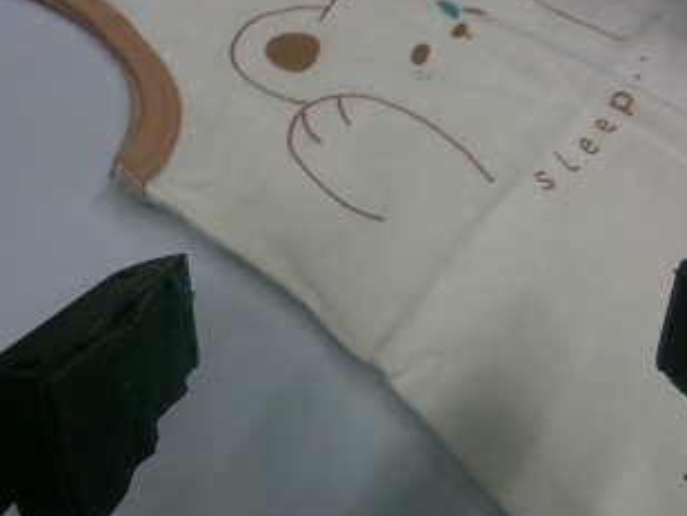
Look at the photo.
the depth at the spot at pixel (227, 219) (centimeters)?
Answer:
14.6 cm
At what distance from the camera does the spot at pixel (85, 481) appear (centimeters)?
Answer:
6.4 cm
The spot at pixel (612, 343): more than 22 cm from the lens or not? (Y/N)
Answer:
N
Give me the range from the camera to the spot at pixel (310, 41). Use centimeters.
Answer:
19.0 cm
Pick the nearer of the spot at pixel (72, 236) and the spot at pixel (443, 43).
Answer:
the spot at pixel (72, 236)
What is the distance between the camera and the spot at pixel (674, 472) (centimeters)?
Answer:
11.5 cm
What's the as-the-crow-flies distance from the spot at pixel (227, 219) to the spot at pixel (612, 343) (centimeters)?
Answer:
11.7 cm
